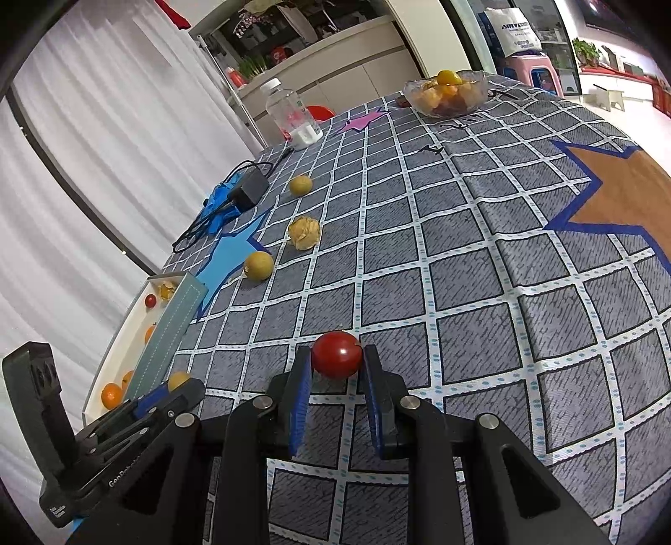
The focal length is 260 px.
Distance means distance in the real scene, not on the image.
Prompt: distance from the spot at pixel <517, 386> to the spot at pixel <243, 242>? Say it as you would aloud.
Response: thirty centimetres

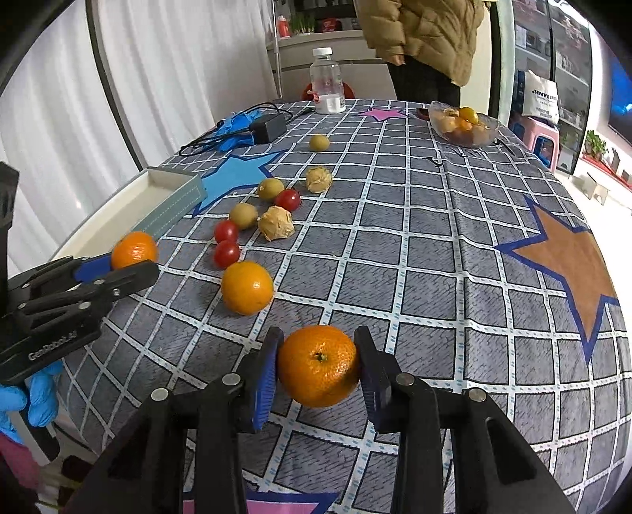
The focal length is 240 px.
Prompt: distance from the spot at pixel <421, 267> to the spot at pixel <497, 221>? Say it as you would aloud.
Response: eleven centimetres

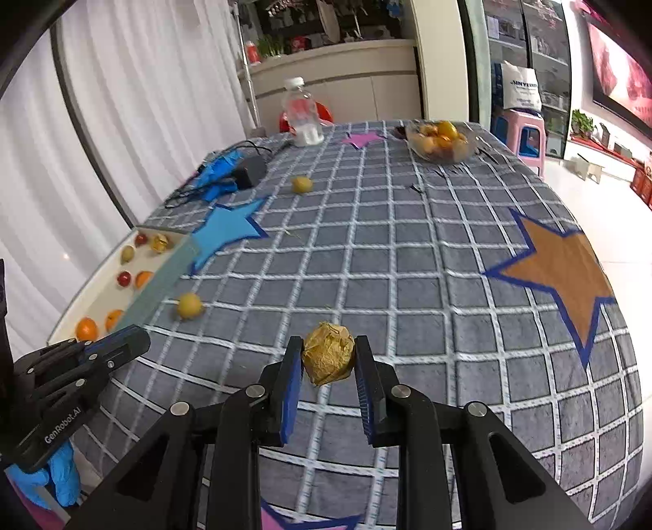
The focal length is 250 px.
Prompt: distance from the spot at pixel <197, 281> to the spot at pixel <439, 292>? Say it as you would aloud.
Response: twenty-five centimetres

